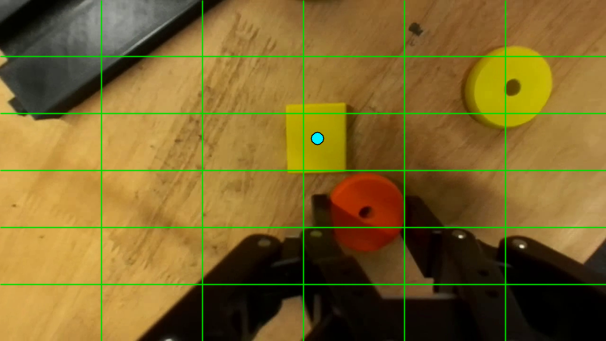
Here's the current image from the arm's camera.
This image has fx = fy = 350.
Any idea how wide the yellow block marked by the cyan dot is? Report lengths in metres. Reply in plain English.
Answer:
The span of the yellow block marked by the cyan dot from edge to edge is 0.028 m.
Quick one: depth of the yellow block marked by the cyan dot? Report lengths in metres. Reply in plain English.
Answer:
The yellow block marked by the cyan dot sits 0.159 m from the camera.
